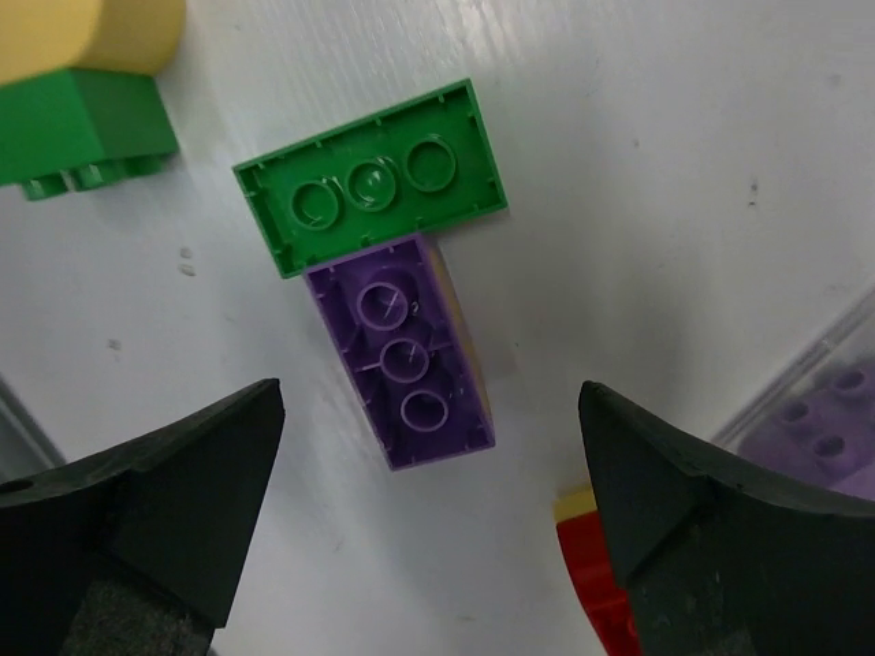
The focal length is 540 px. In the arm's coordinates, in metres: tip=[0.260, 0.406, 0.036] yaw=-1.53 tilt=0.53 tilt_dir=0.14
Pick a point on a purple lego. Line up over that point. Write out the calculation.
Purple lego: pixel (397, 328)
Spot straight below the gripper: (428, 393)
Error right in the image ≈ -0.007 m
Error up in the image ≈ 0.018 m
Image right, in the arm's axes = (cos(yaw), sin(yaw)) = (cos(-1.53), sin(-1.53)) = (0.041, -0.999)
Image up, in the arm's axes = (-sin(yaw), cos(yaw)) = (0.999, 0.041)
Move = error right * image right + error up * image up = -0.007 * (0.041, -0.999) + 0.018 * (0.999, 0.041) = (0.018, 0.008) m
Target = tip + move = (0.260, 0.406) + (0.018, 0.008) = (0.278, 0.414) m
Distance to move = sqrt(0.018^2 + 0.008^2) = 0.01970 m
Already lined up (within 0.02 m)? 0.01970 < 0.02, so yes
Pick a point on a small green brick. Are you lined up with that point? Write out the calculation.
Small green brick: pixel (393, 174)
Spot straight below the gripper: (428, 393)
Error right in the image ≈ -0.009 m
Error up in the image ≈ 0.058 m
Image right, in the arm's axes = (cos(yaw), sin(yaw)) = (cos(-1.53), sin(-1.53)) = (0.041, -0.999)
Image up, in the arm's axes = (-sin(yaw), cos(yaw)) = (0.999, 0.041)
Move = error right * image right + error up * image up = -0.009 * (0.041, -0.999) + 0.058 * (0.999, 0.041) = (0.058, 0.011) m
Target = tip + move = (0.260, 0.406) + (0.058, 0.011) = (0.318, 0.417) m
Distance to move = sqrt(0.058^2 + 0.011^2) = 0.059 m
Lined up (within 0.02 m)? 0.059 >= 0.02, so no
